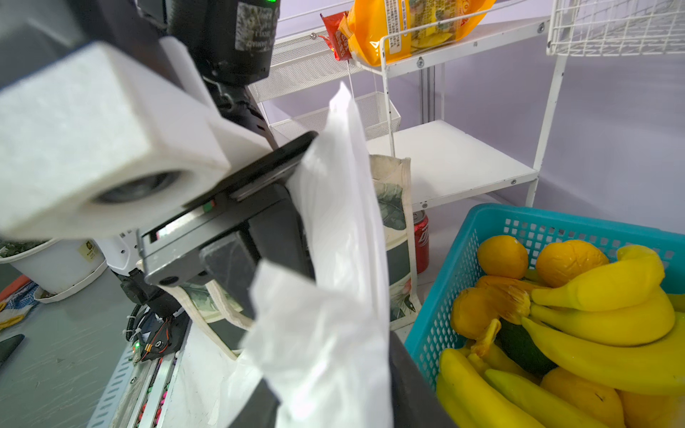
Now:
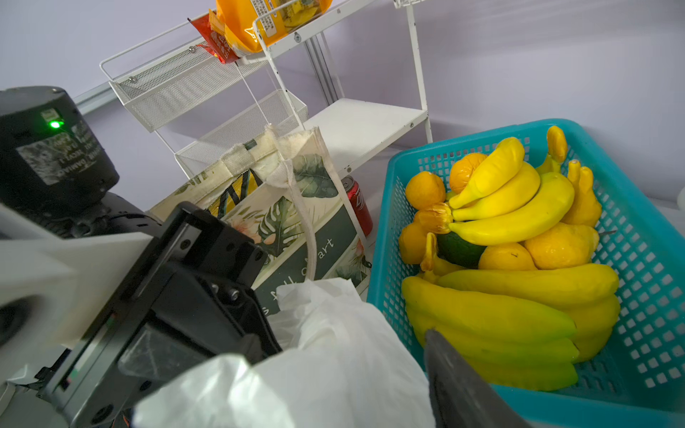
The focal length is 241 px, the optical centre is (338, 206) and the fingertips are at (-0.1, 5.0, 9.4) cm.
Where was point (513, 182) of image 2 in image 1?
[634, 311]
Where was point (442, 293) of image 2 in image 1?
[486, 394]
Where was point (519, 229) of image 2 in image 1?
[622, 377]
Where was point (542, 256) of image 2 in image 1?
[640, 419]
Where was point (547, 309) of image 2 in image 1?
out of view
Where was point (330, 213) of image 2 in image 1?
[390, 245]
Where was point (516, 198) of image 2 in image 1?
[630, 333]
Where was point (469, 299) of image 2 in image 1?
[520, 421]
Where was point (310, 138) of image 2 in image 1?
[399, 168]
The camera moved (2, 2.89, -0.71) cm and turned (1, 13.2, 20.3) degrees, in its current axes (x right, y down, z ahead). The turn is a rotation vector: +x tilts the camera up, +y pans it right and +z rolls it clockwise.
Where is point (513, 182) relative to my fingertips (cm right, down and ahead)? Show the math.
In image 1: (634, 311)
Lens distortion: small, but non-square pixels can throw off triangulation
Depth ≈ 26.2 cm
Right of the camera ≈ 19.2 cm
Down from the camera ≈ -2.5 cm
From the fingertips = (right, down, depth) - fingertips = (19.2, -2.5, 26.2) - (-0.1, 5.0, 9.4) = (19.3, -7.5, 16.8) cm
Between the fingers? no
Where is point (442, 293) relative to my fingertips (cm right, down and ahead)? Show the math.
In image 1: (486, 394)
Lens distortion: small, but non-square pixels can throw off triangulation
Depth ≈ 24.5 cm
Right of the camera ≈ 10.6 cm
Down from the camera ≈ 8.3 cm
From the fingertips = (right, down, depth) - fingertips = (10.6, 8.3, 24.5) - (-0.1, 5.0, 9.4) = (10.7, 3.3, 15.1) cm
Between the fingers? no
